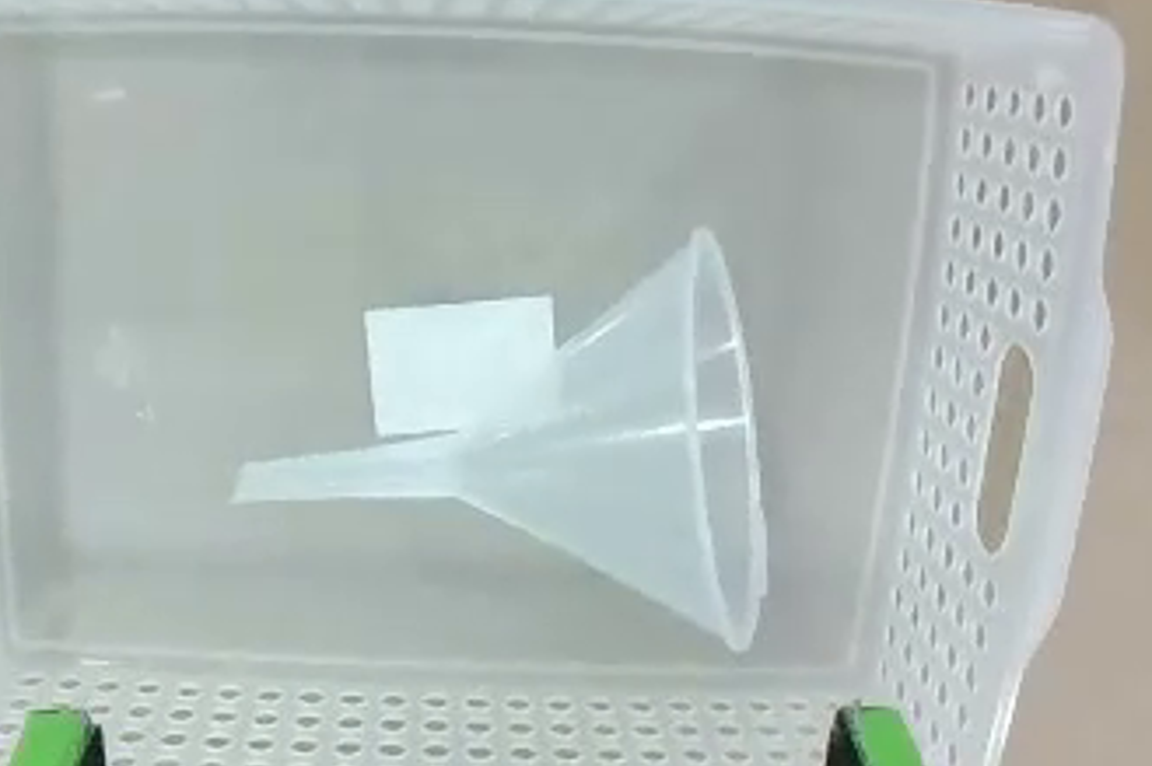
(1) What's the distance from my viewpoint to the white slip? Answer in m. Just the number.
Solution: 0.343
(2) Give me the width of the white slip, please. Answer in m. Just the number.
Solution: 0.033
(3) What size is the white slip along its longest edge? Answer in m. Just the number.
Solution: 0.048
